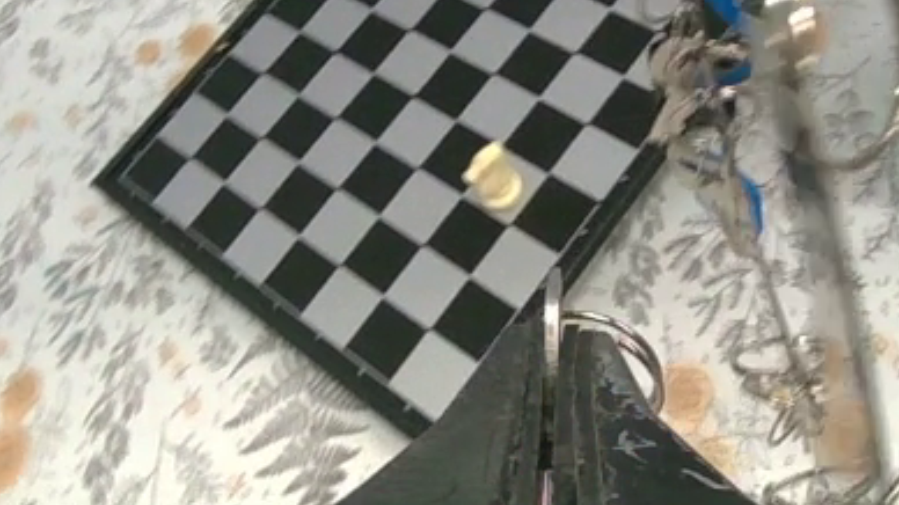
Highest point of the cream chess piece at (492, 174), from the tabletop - 52 millimeters
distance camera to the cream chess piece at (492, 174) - 535 millimeters
